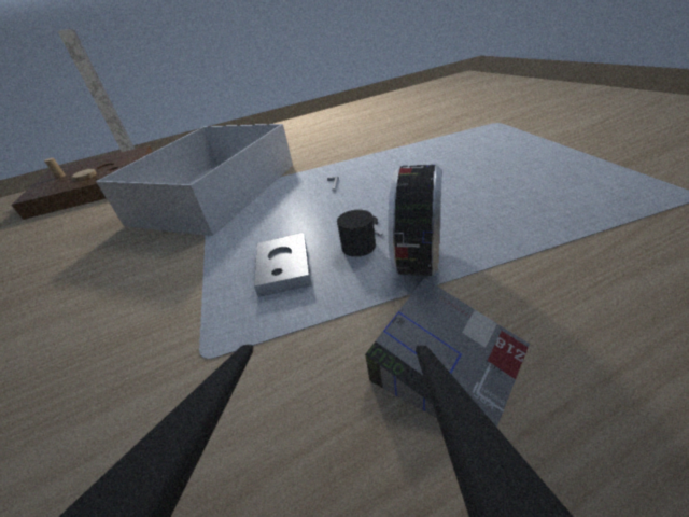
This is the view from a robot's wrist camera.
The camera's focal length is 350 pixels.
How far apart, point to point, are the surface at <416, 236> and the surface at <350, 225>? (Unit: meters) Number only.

0.083

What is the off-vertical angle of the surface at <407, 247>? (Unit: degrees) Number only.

6

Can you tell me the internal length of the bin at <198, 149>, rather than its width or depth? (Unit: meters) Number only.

0.190

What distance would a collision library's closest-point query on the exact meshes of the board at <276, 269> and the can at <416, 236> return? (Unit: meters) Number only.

0.069

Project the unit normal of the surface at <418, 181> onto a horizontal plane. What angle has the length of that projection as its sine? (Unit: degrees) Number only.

18

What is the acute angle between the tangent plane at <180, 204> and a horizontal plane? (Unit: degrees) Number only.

90

